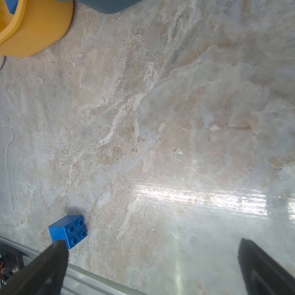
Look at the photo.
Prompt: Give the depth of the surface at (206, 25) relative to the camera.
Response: Maybe 15.6 centimetres.

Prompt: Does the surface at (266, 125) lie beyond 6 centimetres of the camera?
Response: Yep.

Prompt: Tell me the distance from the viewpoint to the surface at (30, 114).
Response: I'd say 30.1 centimetres.

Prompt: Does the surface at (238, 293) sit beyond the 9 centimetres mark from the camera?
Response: Yep.

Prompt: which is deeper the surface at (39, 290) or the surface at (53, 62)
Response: Looks like the surface at (53, 62).

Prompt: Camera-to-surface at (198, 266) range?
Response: Maybe 19.9 centimetres.

